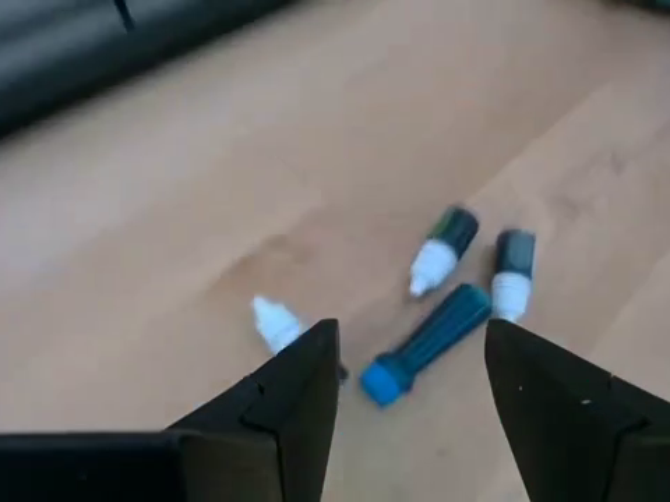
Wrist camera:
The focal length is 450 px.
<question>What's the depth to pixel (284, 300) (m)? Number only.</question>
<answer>0.207</answer>
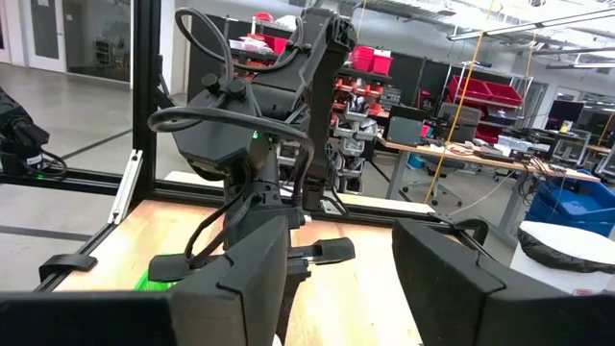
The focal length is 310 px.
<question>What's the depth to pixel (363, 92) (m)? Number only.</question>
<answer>2.212</answer>
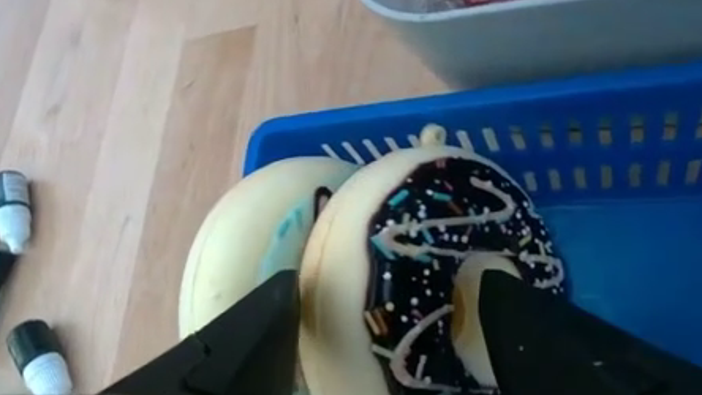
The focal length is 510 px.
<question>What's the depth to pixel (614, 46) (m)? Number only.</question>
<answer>0.109</answer>
